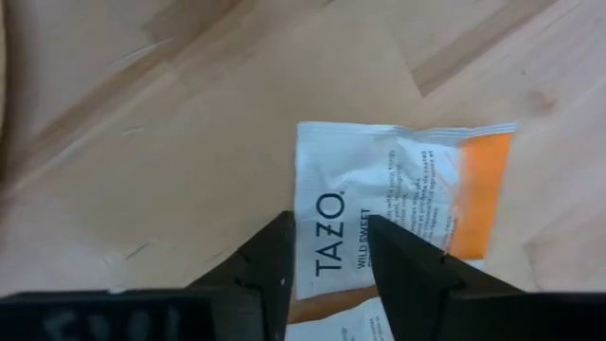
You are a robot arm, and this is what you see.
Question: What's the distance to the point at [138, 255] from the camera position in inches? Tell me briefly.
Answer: I'd estimate 4.0 in.

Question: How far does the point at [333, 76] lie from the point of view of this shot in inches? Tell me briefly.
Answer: The depth is 3.9 in.

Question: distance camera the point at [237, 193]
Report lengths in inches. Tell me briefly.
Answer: 4.1 in from the camera.

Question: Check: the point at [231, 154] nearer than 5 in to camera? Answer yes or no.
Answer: yes

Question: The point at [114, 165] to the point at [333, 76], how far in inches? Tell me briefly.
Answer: I'd say 2.9 in.

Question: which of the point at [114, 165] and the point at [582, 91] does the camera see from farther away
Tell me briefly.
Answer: The point at [582, 91] is farther.

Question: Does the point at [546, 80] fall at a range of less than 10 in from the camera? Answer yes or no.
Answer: yes

